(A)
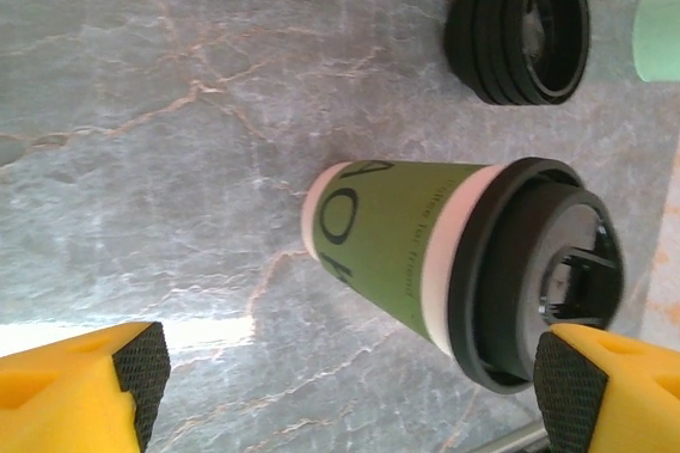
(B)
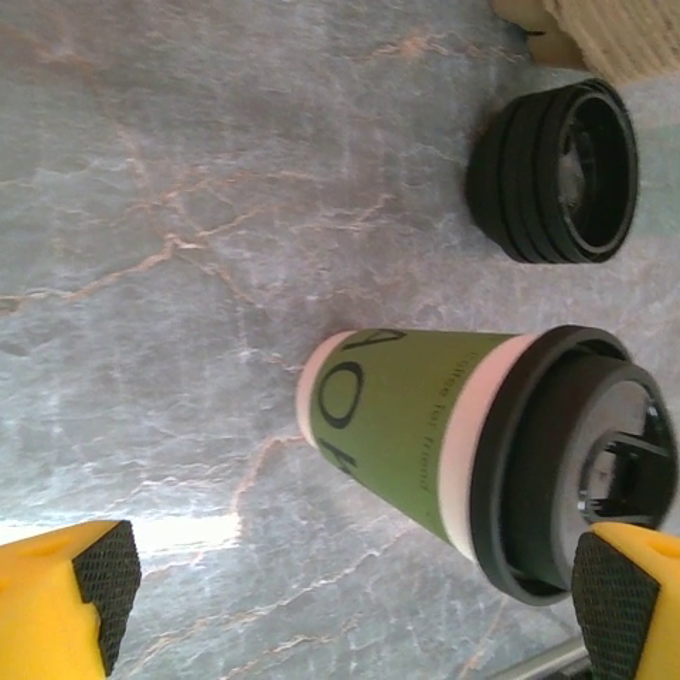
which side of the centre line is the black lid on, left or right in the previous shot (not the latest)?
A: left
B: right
B: right
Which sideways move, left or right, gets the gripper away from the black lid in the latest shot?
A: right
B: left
B: left
